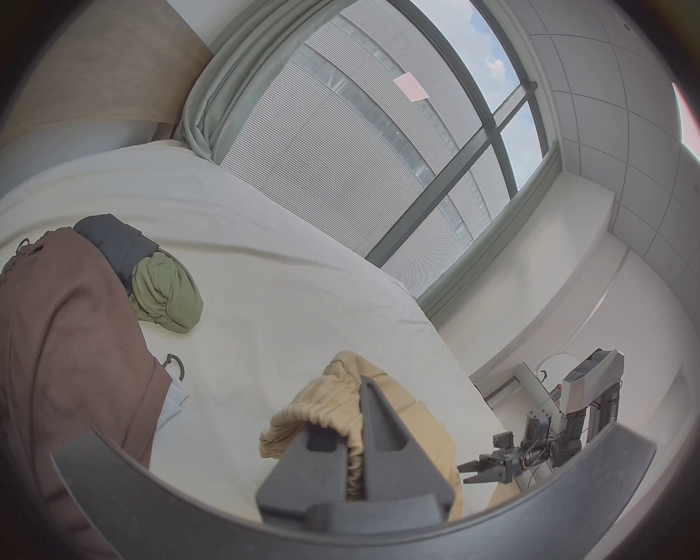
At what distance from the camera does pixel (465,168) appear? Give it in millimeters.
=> 1209 millimeters
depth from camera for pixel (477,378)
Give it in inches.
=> 71.0 inches
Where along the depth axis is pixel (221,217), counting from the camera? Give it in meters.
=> 0.475 meters
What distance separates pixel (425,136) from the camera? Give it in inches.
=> 43.6 inches
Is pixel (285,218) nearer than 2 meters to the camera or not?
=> yes
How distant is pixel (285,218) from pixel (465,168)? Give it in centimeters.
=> 139.3 centimeters
